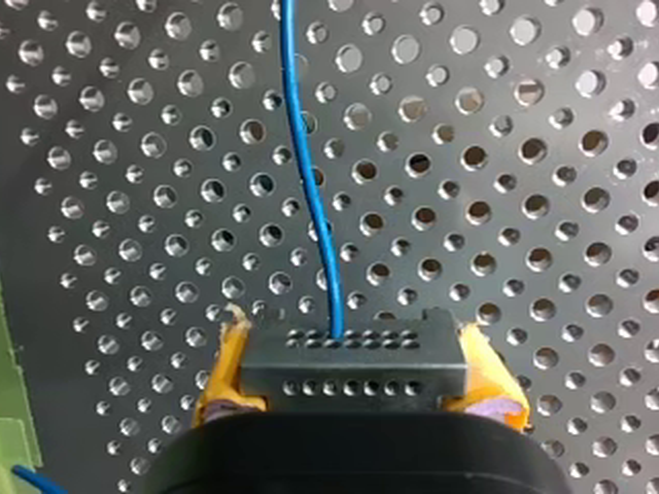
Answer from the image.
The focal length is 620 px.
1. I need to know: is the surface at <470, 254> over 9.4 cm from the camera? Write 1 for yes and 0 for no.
1
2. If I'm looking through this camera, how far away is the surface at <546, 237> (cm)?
Approx. 22.7 cm
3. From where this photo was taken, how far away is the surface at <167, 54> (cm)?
Approx. 23.2 cm
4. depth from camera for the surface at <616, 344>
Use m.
Approx. 0.233 m
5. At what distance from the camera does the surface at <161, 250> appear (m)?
Approx. 0.253 m
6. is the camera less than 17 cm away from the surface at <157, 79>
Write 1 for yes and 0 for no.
0
